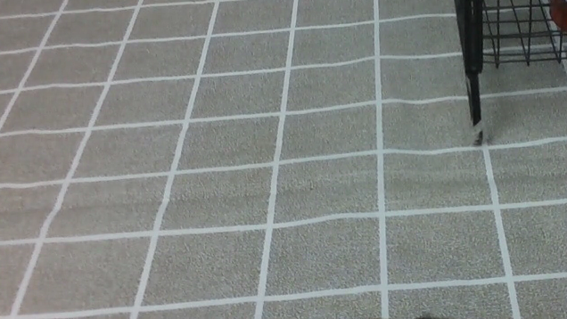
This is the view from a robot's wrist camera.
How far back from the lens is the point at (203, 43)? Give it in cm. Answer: ~48.5 cm
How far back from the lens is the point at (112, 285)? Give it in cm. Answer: ~33.9 cm
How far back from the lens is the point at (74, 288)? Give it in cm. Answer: ~34.2 cm
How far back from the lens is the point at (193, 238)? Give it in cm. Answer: ~35.3 cm
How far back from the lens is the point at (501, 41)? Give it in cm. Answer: ~43.6 cm
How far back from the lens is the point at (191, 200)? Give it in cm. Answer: ~37.2 cm
